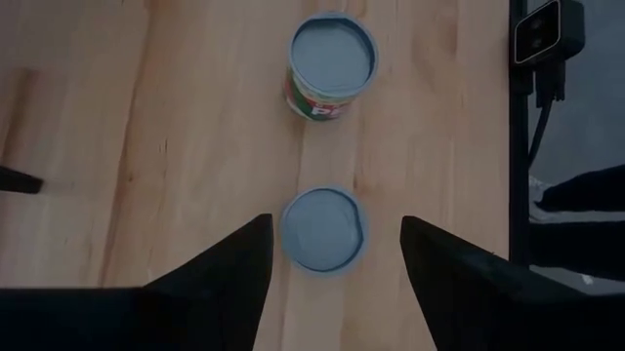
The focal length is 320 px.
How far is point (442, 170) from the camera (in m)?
0.283
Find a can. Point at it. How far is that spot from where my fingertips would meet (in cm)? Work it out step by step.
Where the fingertips would meet: at (343, 234), depth ≈ 11.0 cm
Can: at (333, 50), depth ≈ 22.6 cm
Forward = object depth − fingertip depth = 22.6 − 11.0 = 11.6 cm
Right of the fingertips ≈ 0.4 cm
Down from the fingertips ≈ -11.1 cm
Distance = √(forward² + right² + down²) = √(11.6² + 0.4² + (-11.1)²) = 16.1 cm
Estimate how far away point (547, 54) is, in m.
0.269
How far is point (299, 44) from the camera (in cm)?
22.0
